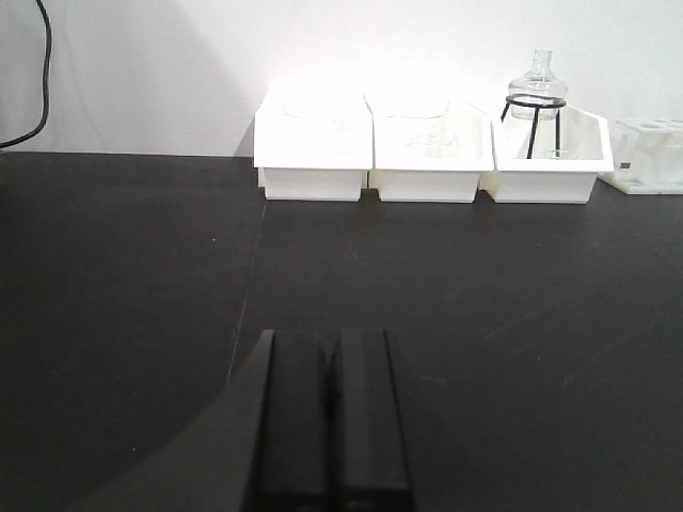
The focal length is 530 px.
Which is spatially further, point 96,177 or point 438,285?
point 96,177

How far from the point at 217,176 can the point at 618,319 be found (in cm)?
55.1

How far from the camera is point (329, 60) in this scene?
0.829m

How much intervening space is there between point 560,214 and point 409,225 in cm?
20.5

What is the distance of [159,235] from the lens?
595 millimetres

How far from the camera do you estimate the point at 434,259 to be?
56.2cm

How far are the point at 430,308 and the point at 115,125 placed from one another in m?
0.631

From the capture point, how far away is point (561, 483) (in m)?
0.306

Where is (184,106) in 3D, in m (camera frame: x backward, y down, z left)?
(-0.851, -0.203, 0.234)

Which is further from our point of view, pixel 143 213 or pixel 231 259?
pixel 143 213

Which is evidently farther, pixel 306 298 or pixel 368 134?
pixel 368 134

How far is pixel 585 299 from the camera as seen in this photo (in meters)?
0.496

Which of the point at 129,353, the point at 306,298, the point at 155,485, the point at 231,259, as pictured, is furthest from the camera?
the point at 231,259

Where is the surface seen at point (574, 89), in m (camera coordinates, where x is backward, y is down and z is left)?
(-0.863, -0.233, -0.396)

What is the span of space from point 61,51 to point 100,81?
6.7 centimetres

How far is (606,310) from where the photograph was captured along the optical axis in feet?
1.572

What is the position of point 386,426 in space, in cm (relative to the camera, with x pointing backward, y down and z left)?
(-8.3, 3.0, -0.9)

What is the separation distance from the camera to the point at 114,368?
0.385m

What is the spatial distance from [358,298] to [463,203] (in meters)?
0.294

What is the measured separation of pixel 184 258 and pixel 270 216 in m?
0.143

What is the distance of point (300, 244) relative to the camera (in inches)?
23.08

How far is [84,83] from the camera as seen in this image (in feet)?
2.726

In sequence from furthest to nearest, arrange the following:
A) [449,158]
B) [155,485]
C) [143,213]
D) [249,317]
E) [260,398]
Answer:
[449,158], [143,213], [249,317], [260,398], [155,485]
